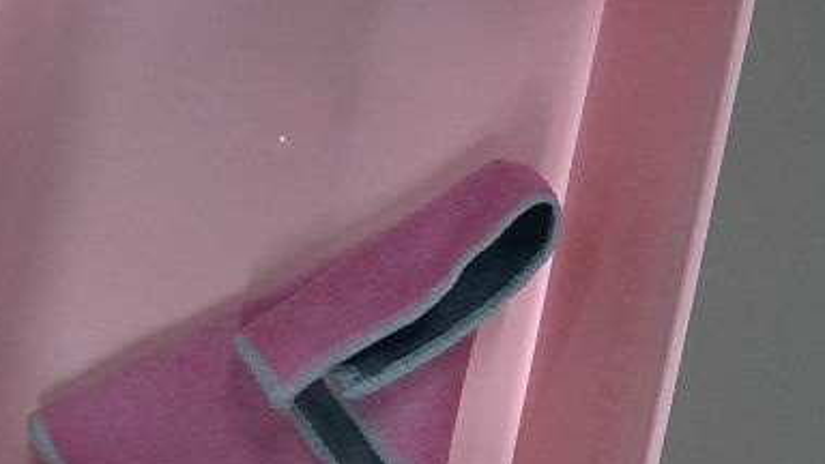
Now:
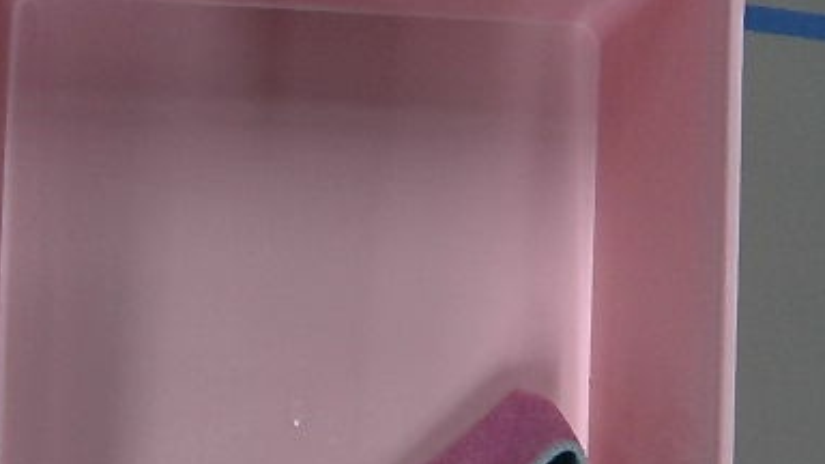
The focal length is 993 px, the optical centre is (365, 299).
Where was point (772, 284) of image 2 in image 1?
[760, 107]
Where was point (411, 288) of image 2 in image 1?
[411, 45]
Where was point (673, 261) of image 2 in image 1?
[681, 28]
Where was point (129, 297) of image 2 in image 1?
[127, 2]
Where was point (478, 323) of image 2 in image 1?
[471, 92]
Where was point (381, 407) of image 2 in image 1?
[363, 158]
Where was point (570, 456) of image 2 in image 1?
[547, 209]
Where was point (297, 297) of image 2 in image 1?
[297, 33]
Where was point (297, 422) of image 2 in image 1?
[278, 158]
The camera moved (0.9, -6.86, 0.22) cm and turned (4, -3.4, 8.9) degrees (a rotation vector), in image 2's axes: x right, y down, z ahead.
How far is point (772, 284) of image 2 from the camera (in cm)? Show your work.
In image 1: (760, 107)
Lens distortion: small
With the camera's turn undone = (760, 107) rotated by (-4, 3.4, -8.9) degrees = (794, 110)
Shift in y = 110 - 284 = -174 px
Pixels from centre = 110 - 299 = -189 px
Depth = (focal length * move down - pixels from centre * move ahead) / shift = (993 * (-6.86) - (-189) * 0.22) / (-174) = (-6811.98 - (-41.58)) / (-174) = -6770.4 / (-174) = 38.9 cm
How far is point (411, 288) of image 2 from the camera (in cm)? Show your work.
In image 1: (411, 45)
Lens distortion: small
With the camera's turn undone = (411, 45) rotated by (-4, 3.4, -8.9) degrees = (435, 108)
Shift in y = 108 - 288 = -180 px
Pixels from centre = 108 - 299 = -191 px
Depth = (focal length * move down - pixels from centre * move ahead) / shift = (993 * (-6.86) - (-191) * 0.22) / (-180) = (-6811.98 - (-42.02)) / (-180) = -6769.96 / (-180) = 37.6 cm
